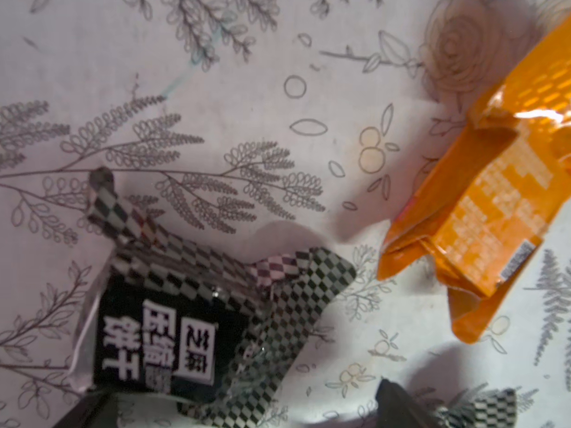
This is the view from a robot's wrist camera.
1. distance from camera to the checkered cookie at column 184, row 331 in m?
0.074 meters
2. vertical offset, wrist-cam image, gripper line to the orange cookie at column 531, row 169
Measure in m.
0.060 meters up
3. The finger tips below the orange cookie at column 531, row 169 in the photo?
yes
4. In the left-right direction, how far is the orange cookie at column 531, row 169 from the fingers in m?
0.077 meters right
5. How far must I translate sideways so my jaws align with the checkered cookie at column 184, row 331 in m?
0.016 meters left
